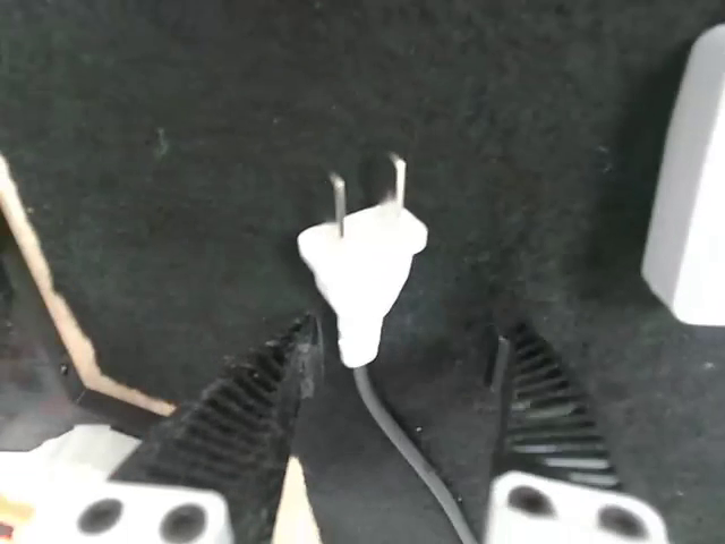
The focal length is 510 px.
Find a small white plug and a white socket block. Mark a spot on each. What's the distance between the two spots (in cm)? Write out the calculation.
Small white plug: pixel (358, 255), depth ≈ 10.6 cm
White socket block: pixel (683, 266), depth ≈ 9.1 cm
Offset in the image plane ≈ 5.7 cm
Depth offset = 10.6 − 9.1 = 1.5 cm
Distance = √(offset in the image plane² + depth offset²) = √(5.7² + 1.5²) = 5.9 cm
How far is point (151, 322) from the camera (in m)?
0.128
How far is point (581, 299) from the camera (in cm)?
11.7
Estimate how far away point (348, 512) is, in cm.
16.0
